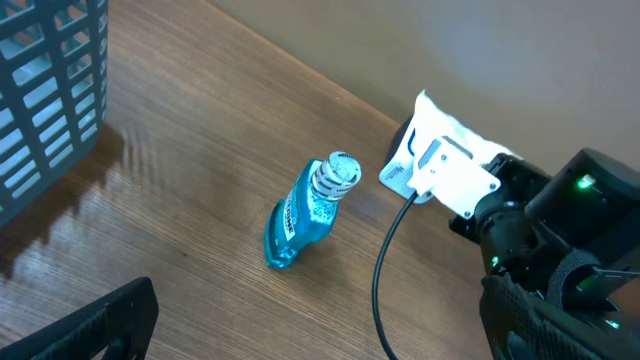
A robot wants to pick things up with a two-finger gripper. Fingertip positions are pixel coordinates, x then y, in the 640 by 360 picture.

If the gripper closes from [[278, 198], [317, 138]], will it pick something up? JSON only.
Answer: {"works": false, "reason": "slips"}

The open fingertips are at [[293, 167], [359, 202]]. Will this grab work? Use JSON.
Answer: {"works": true}

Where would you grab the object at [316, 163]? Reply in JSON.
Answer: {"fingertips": [[302, 158], [350, 216]]}

